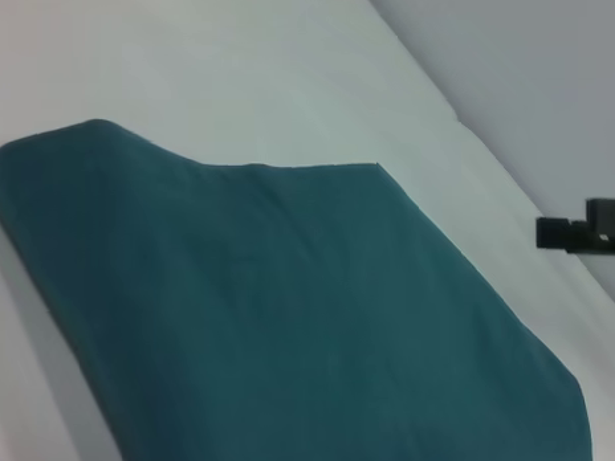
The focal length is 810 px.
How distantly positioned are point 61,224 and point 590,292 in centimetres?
64.4

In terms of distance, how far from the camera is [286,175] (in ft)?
1.16

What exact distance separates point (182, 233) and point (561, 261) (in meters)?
0.60

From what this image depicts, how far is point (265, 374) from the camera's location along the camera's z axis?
10.62 inches

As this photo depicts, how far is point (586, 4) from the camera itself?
0.87 metres

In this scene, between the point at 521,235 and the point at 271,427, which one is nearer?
the point at 271,427

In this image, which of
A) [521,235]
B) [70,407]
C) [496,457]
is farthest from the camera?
[521,235]

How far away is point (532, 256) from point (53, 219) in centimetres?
55.6

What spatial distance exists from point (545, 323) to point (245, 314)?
41.4 cm

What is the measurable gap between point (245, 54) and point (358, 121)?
12.1 centimetres

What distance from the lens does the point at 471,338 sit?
382mm

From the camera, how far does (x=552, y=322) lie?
0.65m

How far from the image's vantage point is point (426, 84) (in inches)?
36.04

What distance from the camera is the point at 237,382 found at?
0.851 feet

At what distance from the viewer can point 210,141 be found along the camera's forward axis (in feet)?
1.45

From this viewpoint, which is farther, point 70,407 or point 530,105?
point 530,105

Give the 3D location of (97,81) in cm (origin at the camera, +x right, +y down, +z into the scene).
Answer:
(-10.4, -7.4, 40.1)

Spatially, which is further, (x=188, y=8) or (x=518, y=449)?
(x=188, y=8)

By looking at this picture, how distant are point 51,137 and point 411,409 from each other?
0.558ft

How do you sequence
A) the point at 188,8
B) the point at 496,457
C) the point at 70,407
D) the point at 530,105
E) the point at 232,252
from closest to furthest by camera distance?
the point at 70,407 < the point at 232,252 < the point at 496,457 < the point at 188,8 < the point at 530,105

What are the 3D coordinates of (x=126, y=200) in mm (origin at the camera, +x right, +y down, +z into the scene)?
(-62, -10, 275)

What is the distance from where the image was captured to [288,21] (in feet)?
2.30

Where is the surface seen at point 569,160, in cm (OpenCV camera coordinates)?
(27.8, -7.4, 87.7)
